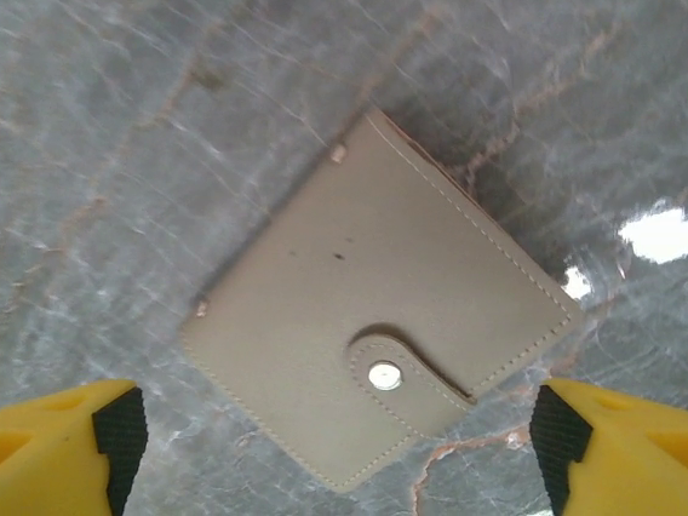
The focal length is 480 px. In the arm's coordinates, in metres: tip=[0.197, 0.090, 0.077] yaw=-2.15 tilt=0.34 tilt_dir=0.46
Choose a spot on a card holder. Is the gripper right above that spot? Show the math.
Card holder: pixel (367, 311)
Where the gripper would land: (385, 297)
Gap right in the image ≈ -0.005 m
Gap up in the image ≈ -0.006 m
Image right, in the arm's axes = (cos(yaw), sin(yaw)) = (cos(-2.15), sin(-2.15)) = (-0.547, -0.837)
Image up, in the arm's axes = (-sin(yaw), cos(yaw)) = (0.837, -0.547)
Move = gap right * image right + gap up * image up = -0.005 * (-0.547, -0.837) + (-0.006) * (0.837, -0.547) = (-0.002, 0.007) m
New position = tip + move = (0.197, 0.090) + (-0.002, 0.007) = (0.195, 0.097) m
Length of the move = sqrt((-0.002)^2 + 0.007^2) = 0.007 m
Lined up (within 0.02 m)? 0.007 < 0.02, so yes
